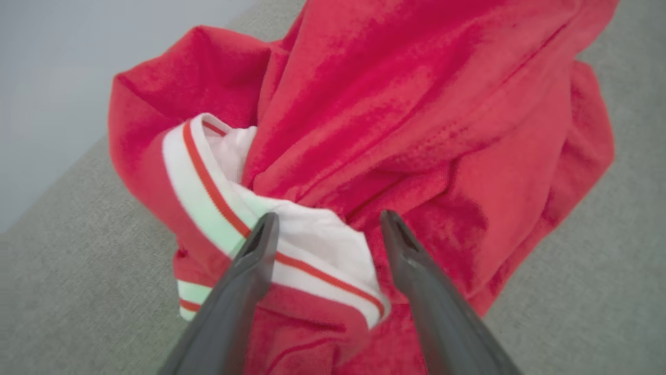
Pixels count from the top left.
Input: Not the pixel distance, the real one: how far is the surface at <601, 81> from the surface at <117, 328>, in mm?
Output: about 371 mm
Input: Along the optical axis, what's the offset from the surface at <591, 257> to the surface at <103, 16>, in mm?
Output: about 83 mm
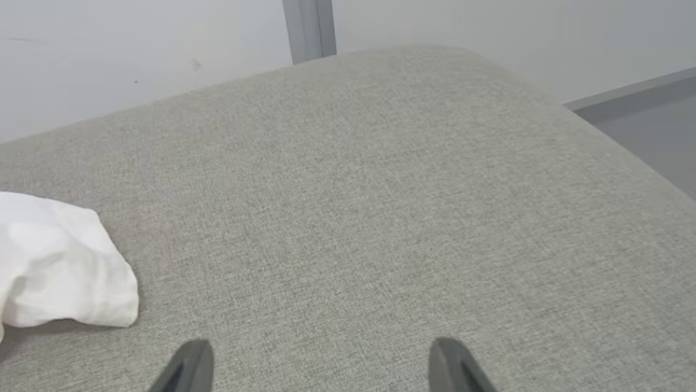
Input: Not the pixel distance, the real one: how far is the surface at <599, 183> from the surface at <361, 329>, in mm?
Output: about 168 mm
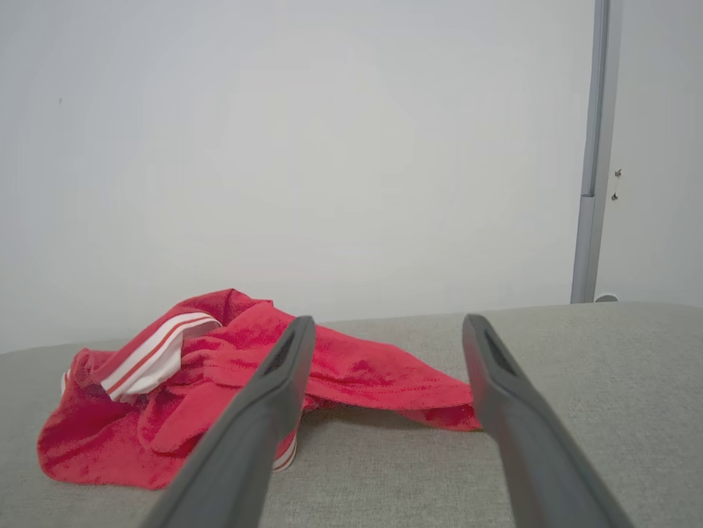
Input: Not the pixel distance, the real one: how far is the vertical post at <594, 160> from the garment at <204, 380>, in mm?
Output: about 616 mm
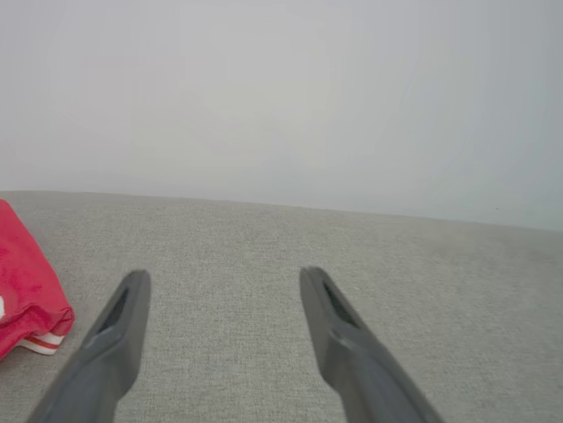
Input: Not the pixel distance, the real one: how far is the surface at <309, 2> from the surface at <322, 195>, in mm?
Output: about 284 mm
